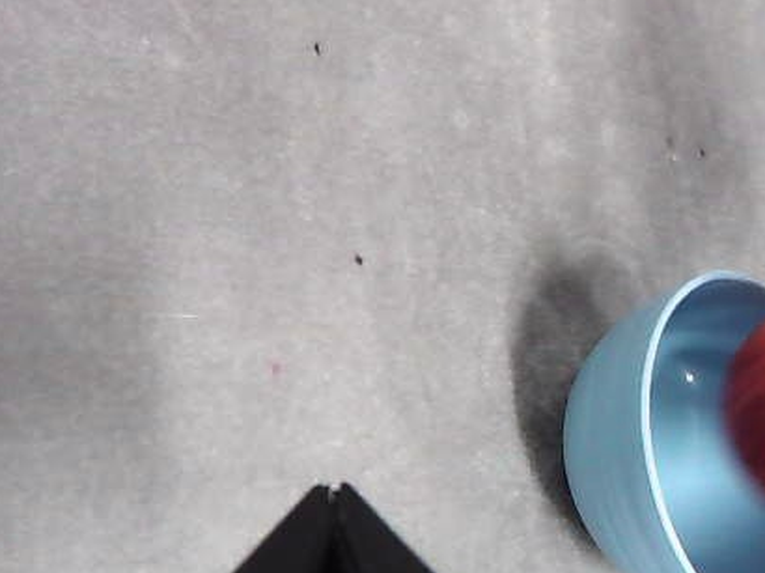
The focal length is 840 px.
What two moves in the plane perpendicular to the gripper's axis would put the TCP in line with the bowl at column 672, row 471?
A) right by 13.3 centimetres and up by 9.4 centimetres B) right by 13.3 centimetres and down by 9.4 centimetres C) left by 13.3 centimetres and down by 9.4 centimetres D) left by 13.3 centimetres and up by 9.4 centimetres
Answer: B
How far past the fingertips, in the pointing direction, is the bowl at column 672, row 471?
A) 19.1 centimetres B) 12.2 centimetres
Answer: A
